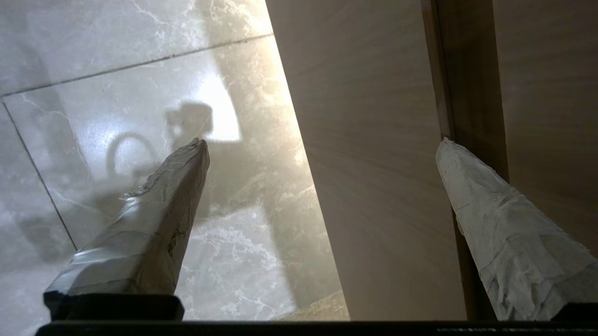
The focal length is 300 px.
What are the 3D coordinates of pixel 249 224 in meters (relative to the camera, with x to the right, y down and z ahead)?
(-0.106, 0.114, 0.620)

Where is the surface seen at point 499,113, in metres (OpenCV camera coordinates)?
(0.074, -0.021, 0.113)

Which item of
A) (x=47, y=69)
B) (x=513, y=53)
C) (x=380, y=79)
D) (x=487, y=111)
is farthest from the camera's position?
(x=47, y=69)

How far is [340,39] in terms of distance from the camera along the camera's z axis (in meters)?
0.185

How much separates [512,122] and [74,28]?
61.9cm

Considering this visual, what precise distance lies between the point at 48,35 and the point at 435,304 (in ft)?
2.093

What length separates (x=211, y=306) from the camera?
2.060 ft

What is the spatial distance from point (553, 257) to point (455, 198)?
3.3 cm

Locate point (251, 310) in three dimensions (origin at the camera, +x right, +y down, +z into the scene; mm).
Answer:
(-109, 307, 654)

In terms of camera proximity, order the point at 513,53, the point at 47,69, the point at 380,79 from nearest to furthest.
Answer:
1. the point at 513,53
2. the point at 380,79
3. the point at 47,69

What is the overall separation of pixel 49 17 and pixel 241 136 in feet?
1.157

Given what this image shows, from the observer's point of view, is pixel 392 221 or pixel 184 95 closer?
pixel 392 221

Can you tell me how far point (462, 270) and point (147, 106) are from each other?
21.56 inches

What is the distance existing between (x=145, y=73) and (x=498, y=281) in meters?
0.583

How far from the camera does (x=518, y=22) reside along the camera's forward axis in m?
0.091

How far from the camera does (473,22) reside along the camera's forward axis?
11.2 centimetres

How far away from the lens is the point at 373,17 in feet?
0.486

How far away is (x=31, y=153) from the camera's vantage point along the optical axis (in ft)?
1.629

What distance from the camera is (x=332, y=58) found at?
0.204 m

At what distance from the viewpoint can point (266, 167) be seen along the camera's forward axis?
60.9cm

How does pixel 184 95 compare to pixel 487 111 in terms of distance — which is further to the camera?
pixel 184 95

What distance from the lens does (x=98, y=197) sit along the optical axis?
535 millimetres
